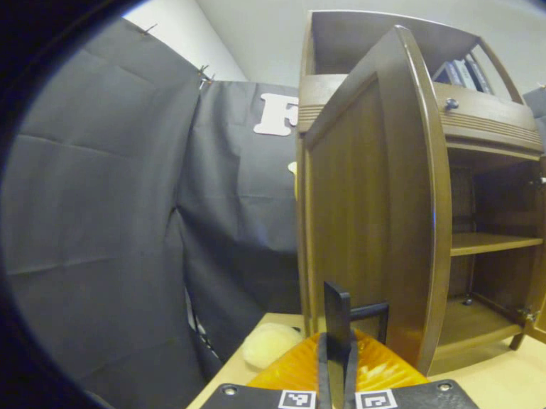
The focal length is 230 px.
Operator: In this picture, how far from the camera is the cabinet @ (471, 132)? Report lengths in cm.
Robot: Approximately 23.9 cm.
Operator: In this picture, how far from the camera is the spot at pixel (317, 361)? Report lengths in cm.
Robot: Approximately 8.9 cm.
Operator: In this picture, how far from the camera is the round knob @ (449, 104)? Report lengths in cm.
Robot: Approximately 24.7 cm.
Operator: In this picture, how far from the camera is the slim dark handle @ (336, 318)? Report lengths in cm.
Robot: Approximately 10.4 cm.
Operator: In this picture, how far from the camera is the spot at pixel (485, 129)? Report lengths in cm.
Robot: Approximately 23.0 cm.
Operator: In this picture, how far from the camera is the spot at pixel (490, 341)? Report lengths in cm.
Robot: Approximately 23.0 cm.
